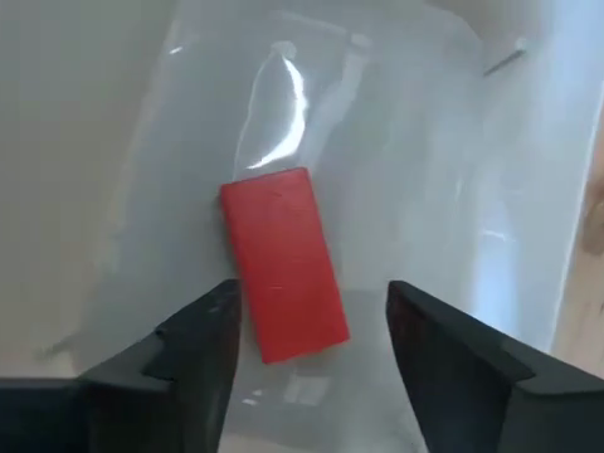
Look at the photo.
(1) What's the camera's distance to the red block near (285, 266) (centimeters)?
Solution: 13.2 cm
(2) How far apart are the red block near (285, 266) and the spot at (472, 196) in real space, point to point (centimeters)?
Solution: 7.5 cm
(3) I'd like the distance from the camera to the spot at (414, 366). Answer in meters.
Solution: 0.088 m
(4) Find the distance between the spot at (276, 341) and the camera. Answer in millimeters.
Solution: 130 mm
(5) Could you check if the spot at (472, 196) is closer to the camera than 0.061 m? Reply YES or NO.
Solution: NO
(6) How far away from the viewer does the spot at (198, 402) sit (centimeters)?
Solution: 6.9 cm
